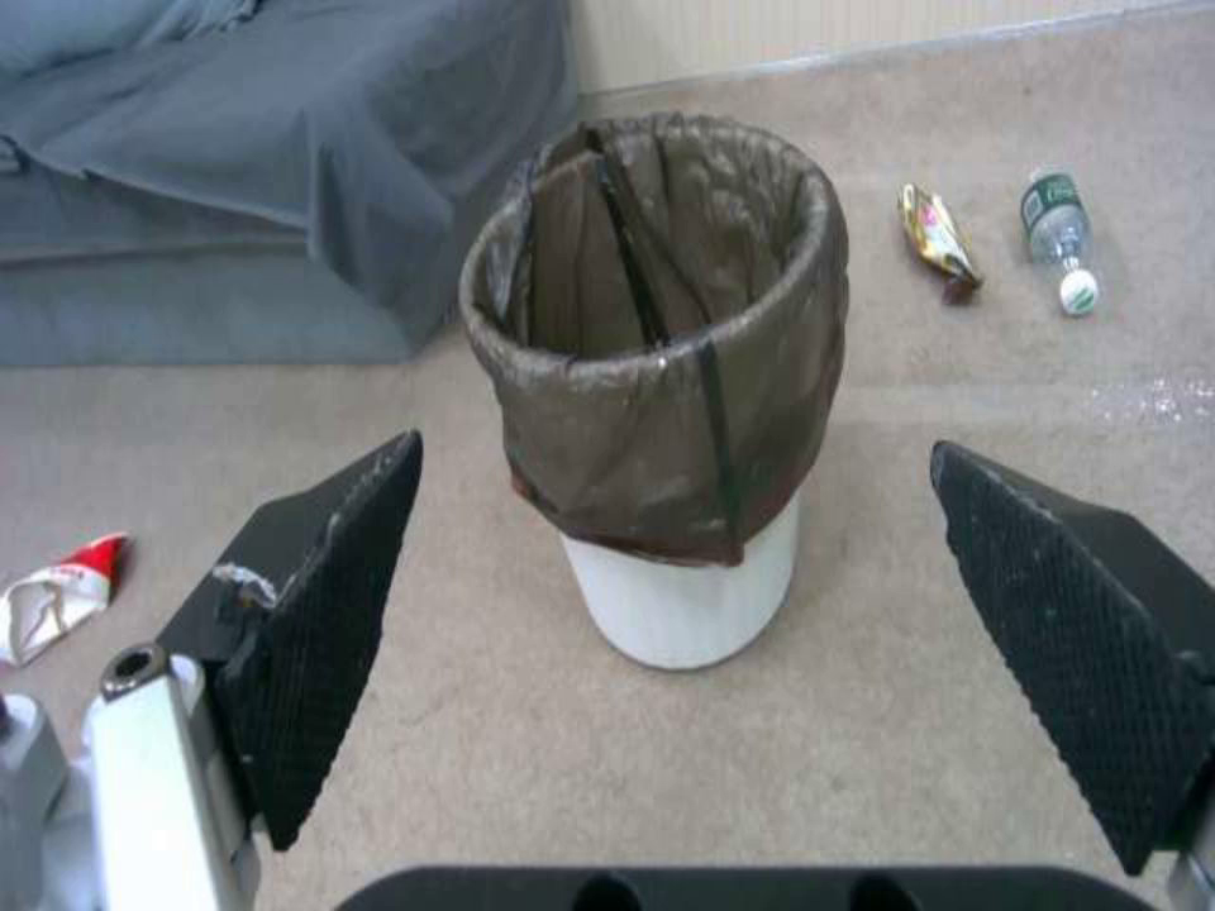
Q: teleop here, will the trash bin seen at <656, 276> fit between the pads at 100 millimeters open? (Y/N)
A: N
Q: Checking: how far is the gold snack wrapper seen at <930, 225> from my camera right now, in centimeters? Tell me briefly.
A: The gold snack wrapper seen at <930, 225> sits 80 centimeters from the camera.
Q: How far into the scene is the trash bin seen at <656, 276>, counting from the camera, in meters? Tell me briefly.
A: Measured from the camera, the trash bin seen at <656, 276> is 0.56 meters away.
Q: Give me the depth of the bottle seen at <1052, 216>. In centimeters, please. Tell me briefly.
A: The bottle seen at <1052, 216> appears at a camera distance of 70 centimeters.
